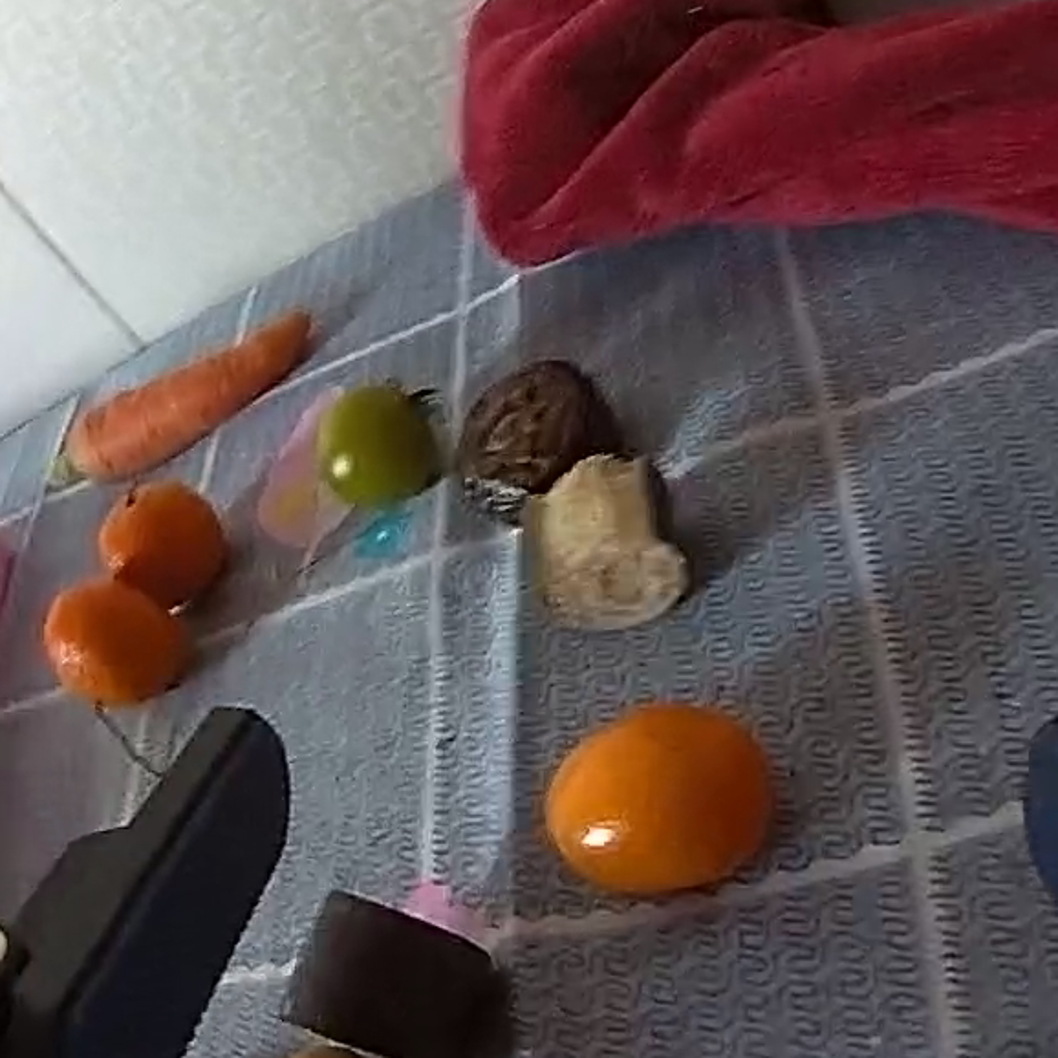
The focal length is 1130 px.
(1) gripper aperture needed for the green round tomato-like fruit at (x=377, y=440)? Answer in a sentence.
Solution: The real width of the green round tomato-like fruit at (x=377, y=440) is roughly 32 millimetres.
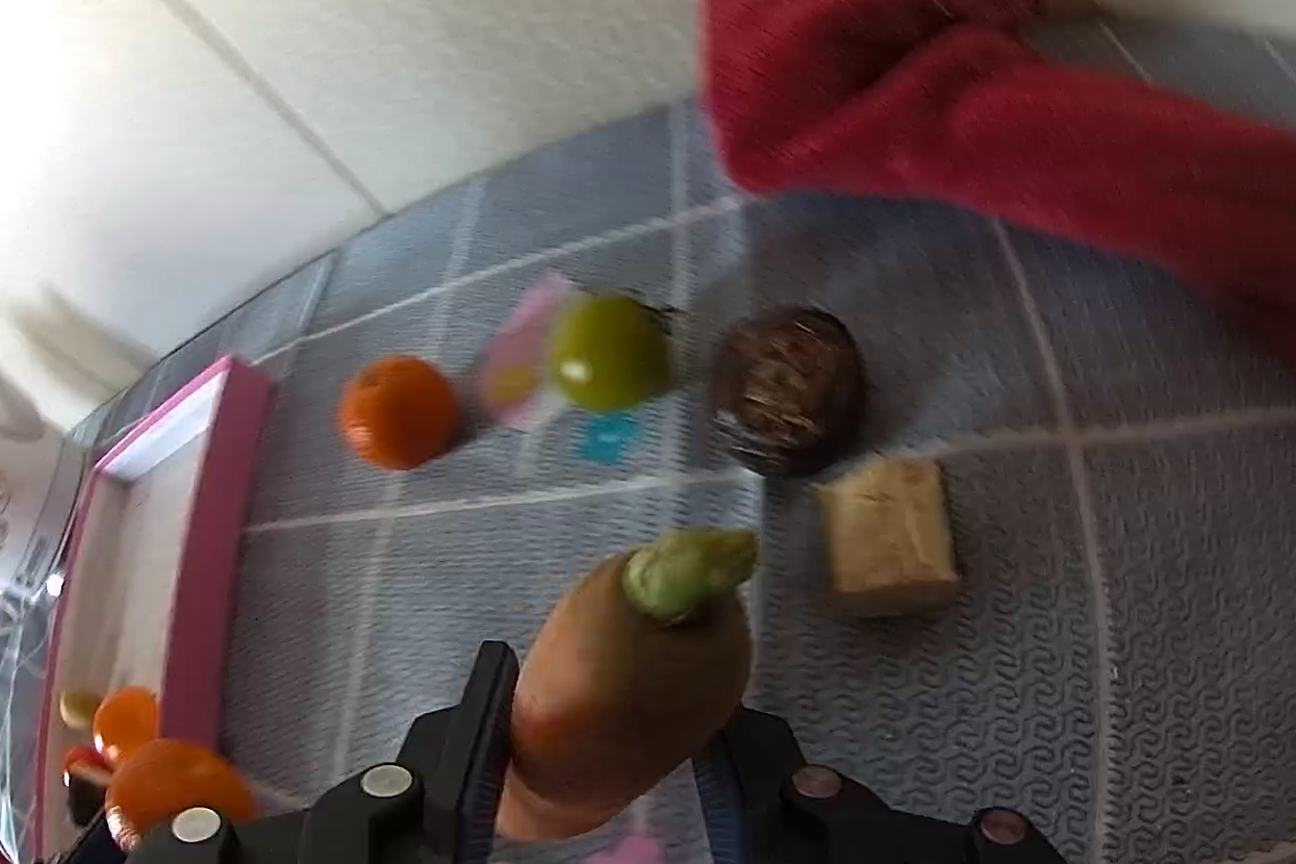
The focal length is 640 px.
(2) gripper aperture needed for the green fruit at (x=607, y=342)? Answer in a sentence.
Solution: The real width of the green fruit at (x=607, y=342) is roughly 32 millimetres.
